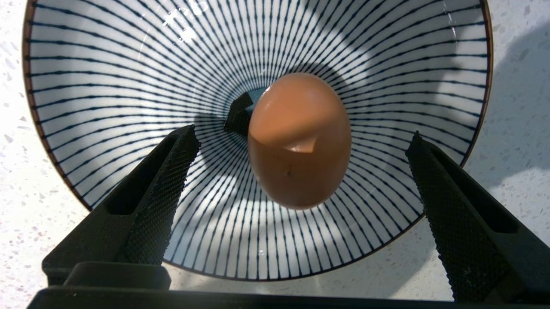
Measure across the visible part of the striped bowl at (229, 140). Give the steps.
Actual size ≈ 19.4 cm
Edge pixels: (42, 140), (476, 140)
Size in pixels = 476 − 42 = 434 px
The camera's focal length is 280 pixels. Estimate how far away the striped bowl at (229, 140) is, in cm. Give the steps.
Distance from the camera = focal length × actual size ÷ size in pixels = 280 × 19.4 ÷ 434 = 12.5 cm
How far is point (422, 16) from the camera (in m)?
0.113
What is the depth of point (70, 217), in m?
0.169
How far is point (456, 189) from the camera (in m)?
0.088
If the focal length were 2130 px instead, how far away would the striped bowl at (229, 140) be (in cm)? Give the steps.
Distance from the camera = focal length × actual size ÷ size in pixels = 2130 × 19.4 ÷ 434 = 95.2 cm
